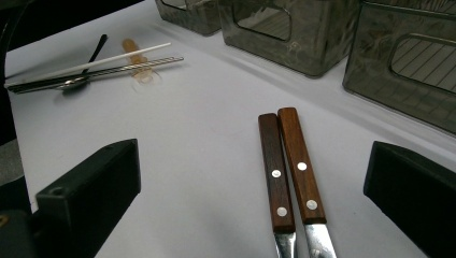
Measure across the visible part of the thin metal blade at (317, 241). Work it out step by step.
Real size ≈ 1.2 cm
Edges: (307, 243), (329, 239)
Apparent size = sqrt((329 - 307)^2 + (243 - 239)^2) = 22 px
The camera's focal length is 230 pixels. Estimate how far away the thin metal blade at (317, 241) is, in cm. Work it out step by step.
Depth = focal length * real size / apparent size = 230 * 1.2 / 22 = 12.5 cm
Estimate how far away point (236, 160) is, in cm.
18.0
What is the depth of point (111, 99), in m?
0.27
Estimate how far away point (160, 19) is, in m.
0.43
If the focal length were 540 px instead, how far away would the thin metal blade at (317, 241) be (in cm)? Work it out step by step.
Depth = focal length * real size / apparent size = 540 * 1.2 / 22 = 29.5 cm
